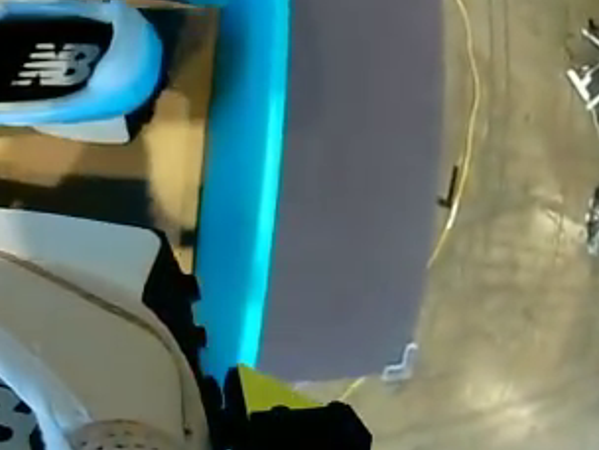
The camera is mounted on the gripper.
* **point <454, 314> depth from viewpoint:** 154.3 cm
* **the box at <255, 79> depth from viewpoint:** 20.5 cm
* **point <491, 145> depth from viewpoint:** 148.5 cm
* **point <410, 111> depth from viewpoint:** 38.7 cm
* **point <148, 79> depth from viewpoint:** 20.2 cm
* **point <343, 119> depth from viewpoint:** 35.9 cm
